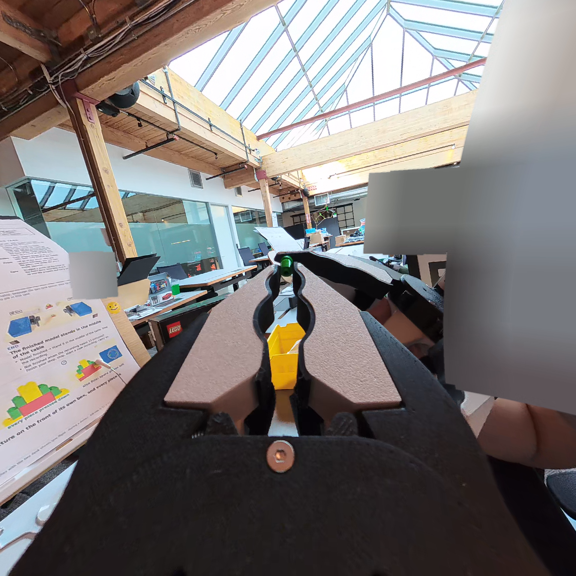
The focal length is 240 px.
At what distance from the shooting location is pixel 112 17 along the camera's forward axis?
7.138 ft

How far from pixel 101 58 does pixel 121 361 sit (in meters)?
3.32

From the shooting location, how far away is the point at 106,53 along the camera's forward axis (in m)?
2.25

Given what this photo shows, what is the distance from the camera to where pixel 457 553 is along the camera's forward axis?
3.8cm

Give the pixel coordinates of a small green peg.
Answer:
(285,263)

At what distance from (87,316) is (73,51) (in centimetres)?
357.4

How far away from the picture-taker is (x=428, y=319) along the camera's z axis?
179mm

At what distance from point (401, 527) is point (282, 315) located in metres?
1.11

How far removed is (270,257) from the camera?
145.4 cm

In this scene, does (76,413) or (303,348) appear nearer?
(303,348)

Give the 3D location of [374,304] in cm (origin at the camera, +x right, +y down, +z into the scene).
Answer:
(7.4, 1.4, 20.7)

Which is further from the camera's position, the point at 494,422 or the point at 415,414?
the point at 494,422

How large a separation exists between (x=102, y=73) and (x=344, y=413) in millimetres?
3610

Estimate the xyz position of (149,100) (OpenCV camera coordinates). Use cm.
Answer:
(-196.2, -265.4, 341.8)

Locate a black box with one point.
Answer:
(178, 327)

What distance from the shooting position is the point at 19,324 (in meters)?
0.36

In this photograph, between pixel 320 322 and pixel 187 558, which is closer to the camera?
pixel 187 558

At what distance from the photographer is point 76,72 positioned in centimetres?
239.9

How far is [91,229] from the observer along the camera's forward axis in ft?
12.63
